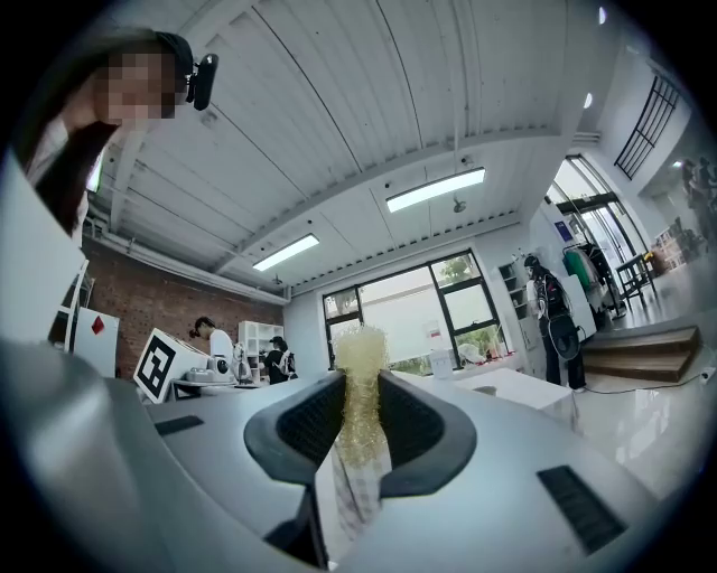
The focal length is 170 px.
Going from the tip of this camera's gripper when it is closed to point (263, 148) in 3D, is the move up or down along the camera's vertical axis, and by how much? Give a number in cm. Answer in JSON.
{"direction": "up", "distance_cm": 150.0}

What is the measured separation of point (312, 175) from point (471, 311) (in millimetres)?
3519

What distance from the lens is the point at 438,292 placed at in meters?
3.34

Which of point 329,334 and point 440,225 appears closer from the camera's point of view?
point 440,225

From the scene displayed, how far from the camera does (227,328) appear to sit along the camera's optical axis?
2837 mm

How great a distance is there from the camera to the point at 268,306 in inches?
154.59

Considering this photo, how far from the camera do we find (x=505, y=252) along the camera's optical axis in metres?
2.71

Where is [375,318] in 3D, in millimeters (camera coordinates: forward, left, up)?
(3741, -348, -655)

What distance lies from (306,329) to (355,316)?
1244 millimetres

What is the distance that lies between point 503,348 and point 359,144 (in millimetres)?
3742

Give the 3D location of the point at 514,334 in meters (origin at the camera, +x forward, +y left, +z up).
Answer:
(2.164, -2.545, -0.739)

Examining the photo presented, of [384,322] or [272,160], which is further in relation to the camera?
[384,322]

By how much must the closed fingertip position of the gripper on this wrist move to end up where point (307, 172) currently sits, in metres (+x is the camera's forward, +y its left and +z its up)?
(1.579, 0.605, 1.406)

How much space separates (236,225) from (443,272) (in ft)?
12.85

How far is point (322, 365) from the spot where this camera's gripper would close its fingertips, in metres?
3.88

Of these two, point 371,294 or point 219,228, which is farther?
point 371,294

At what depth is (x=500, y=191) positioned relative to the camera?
2208 millimetres

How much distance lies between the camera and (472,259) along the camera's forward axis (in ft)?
10.63

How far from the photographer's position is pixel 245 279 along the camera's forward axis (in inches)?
132.27

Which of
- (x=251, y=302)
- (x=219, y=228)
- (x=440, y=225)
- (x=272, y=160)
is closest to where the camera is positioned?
(x=272, y=160)

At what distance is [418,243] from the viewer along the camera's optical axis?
3378 millimetres

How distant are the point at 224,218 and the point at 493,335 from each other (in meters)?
4.91

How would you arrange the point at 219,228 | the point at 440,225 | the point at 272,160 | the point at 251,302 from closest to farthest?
the point at 272,160, the point at 219,228, the point at 440,225, the point at 251,302

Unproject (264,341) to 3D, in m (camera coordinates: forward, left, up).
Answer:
(3.291, 2.064, -1.141)

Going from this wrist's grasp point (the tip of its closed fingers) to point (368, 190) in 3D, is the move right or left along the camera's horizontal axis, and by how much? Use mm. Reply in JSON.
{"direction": "right", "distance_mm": 110}

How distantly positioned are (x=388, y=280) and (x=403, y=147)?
2.74 meters

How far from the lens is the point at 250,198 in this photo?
1.80 m
